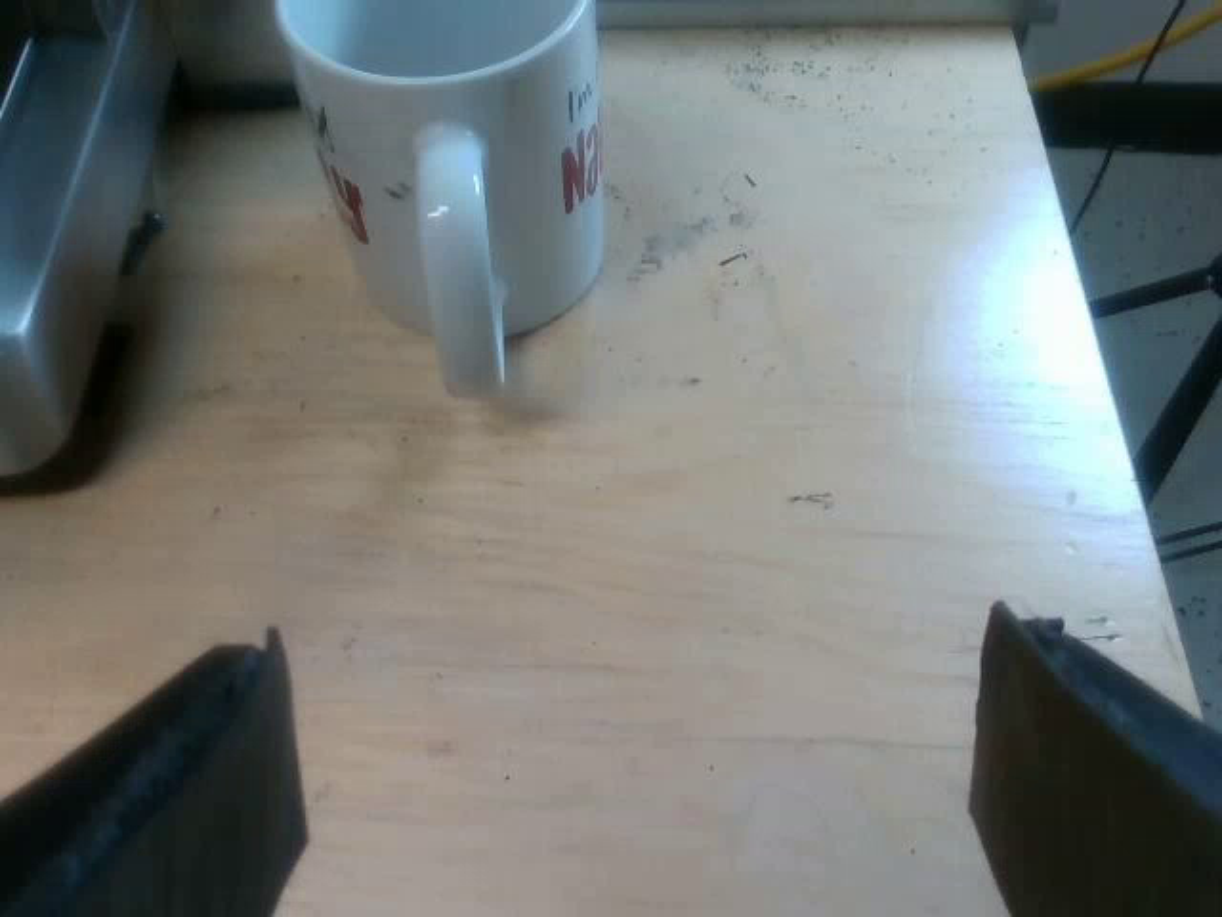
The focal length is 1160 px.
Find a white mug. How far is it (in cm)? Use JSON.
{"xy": [459, 153], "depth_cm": 28.3}
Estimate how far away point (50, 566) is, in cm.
31.4
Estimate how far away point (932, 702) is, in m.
0.29
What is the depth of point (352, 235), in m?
0.34
